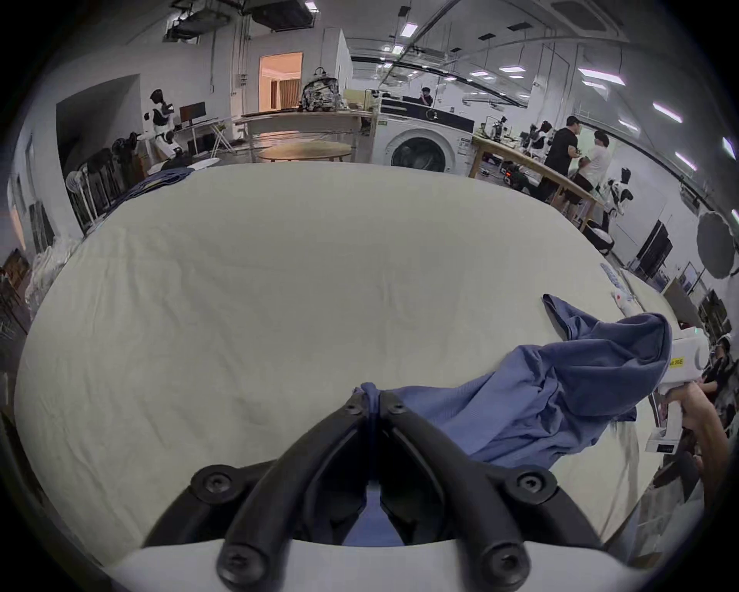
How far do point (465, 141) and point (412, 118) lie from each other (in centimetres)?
35.8

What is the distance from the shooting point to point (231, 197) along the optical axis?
0.437 metres

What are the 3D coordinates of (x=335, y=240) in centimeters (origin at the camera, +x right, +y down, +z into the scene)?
(-5.8, -9.3, 35.3)

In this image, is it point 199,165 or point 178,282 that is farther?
point 199,165

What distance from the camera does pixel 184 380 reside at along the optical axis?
0.169 meters

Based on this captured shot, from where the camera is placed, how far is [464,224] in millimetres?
466

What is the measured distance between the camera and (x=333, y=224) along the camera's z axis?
38.7cm

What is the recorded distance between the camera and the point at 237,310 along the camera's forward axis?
0.781 ft

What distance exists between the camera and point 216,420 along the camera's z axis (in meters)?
0.157

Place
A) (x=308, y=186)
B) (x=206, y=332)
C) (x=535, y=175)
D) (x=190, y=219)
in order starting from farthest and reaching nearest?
(x=535, y=175), (x=308, y=186), (x=190, y=219), (x=206, y=332)

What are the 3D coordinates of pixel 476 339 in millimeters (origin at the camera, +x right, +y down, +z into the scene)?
(137, 55, 257)

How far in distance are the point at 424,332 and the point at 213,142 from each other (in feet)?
18.880

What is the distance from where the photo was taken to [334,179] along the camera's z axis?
56.7 centimetres

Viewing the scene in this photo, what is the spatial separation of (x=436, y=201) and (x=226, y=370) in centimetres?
57.8

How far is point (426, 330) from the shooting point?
258mm

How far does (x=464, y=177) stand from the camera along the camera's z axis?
2.552 feet

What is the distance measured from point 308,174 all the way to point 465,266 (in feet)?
1.717

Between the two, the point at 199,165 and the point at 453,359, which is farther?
the point at 199,165

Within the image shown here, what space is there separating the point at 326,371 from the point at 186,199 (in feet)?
2.007

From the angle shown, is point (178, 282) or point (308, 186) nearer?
point (178, 282)

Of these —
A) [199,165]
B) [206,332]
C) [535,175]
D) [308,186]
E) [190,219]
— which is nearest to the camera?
[206,332]

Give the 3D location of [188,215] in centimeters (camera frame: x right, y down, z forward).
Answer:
(-41.5, -18.5, 36.8)

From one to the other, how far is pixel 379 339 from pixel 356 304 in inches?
2.16
